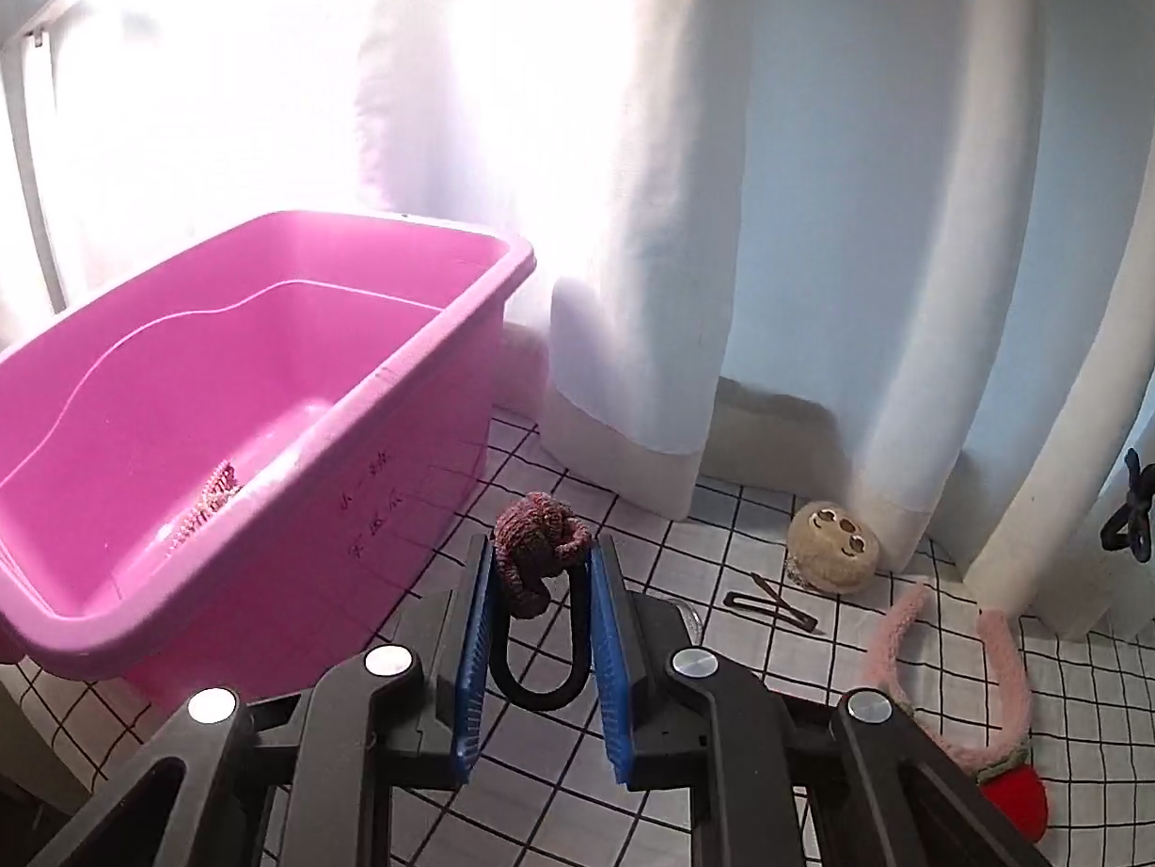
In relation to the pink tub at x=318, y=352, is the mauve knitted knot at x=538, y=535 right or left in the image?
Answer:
right
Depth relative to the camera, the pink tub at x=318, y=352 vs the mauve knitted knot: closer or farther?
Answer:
farther
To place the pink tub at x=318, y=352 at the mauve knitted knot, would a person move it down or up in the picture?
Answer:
down
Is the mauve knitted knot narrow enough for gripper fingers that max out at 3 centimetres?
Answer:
yes
